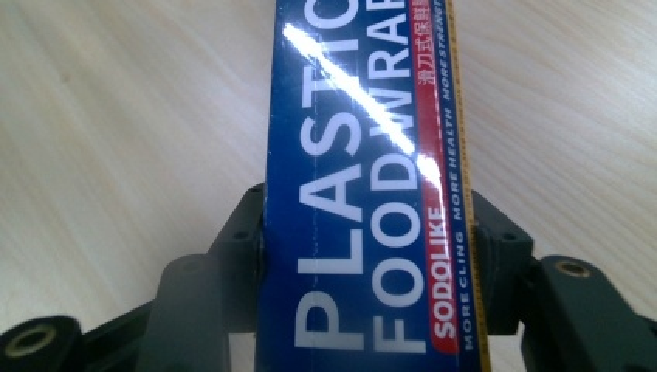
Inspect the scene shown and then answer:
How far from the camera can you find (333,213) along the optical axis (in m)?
0.07

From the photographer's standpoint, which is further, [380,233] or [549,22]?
[549,22]

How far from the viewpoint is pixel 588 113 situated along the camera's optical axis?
189mm

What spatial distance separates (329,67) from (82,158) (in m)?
0.18

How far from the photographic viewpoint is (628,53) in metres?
0.20

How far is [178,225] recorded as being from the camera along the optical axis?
6.88 inches

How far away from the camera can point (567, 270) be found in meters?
0.06

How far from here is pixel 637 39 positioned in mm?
204

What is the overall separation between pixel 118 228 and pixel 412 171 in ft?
0.55

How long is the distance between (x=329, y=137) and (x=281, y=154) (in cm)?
1.1

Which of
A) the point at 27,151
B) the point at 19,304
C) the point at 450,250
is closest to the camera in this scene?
the point at 450,250

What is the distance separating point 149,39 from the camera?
21.3 centimetres

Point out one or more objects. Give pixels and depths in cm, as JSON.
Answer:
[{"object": "box", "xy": [364, 155], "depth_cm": 6.8}]

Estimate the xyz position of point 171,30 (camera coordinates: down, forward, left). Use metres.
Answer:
(-0.100, 0.215, 0.101)

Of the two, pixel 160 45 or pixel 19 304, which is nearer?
pixel 19 304

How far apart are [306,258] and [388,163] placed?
2.4cm

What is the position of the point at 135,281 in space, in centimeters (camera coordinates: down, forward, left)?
(4.8, 16.6, 9.5)

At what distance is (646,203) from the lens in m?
0.17
